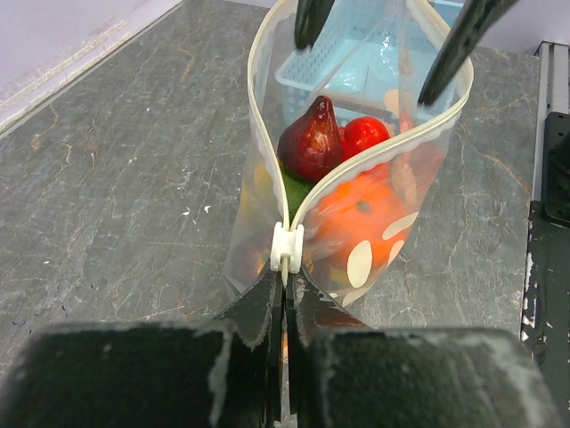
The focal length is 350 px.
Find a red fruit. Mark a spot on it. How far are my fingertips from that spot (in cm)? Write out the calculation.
Where the fingertips would meet: pixel (284, 258), depth ≈ 14.9 cm
Red fruit: pixel (309, 149), depth ≈ 25.9 cm
Forward = object depth - fingertip depth = 25.9 - 14.9 = 11.0 cm
Right of the fingertips ≈ 1.6 cm
Down from the fingertips ≈ -6.7 cm
Total distance = √(forward² + right² + down²) = √(11.0² + 1.6² + (-6.7)²) = 13.0 cm
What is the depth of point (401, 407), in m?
0.029
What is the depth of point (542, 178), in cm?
42.6
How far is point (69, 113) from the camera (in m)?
0.532
